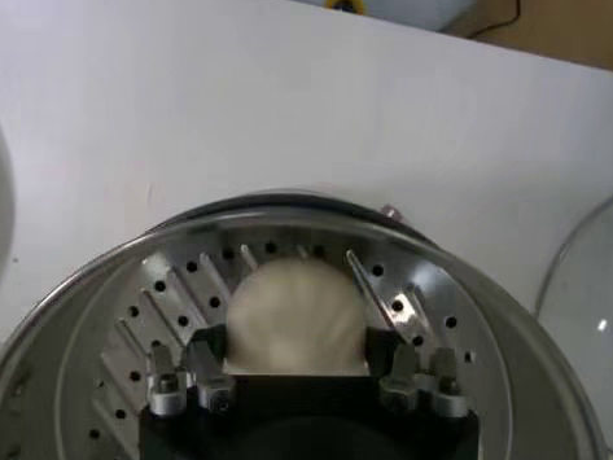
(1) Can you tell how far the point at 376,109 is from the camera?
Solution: 14.9 in
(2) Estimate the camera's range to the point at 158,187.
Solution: 14.7 in
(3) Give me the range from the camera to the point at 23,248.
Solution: 14.7 in
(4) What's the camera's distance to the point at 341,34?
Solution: 14.5 in
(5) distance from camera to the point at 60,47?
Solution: 13.8 in
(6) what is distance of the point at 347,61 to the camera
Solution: 14.6 in
